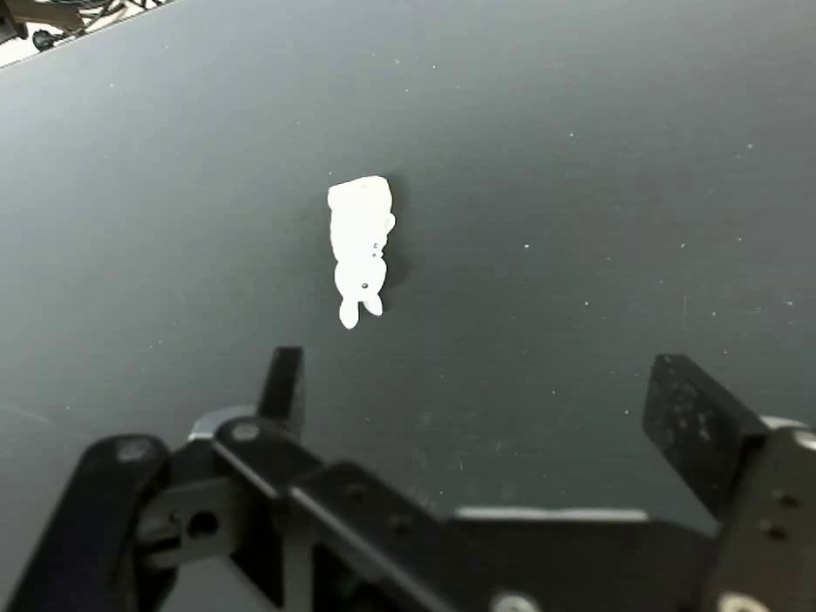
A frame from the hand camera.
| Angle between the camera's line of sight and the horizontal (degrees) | 66 |
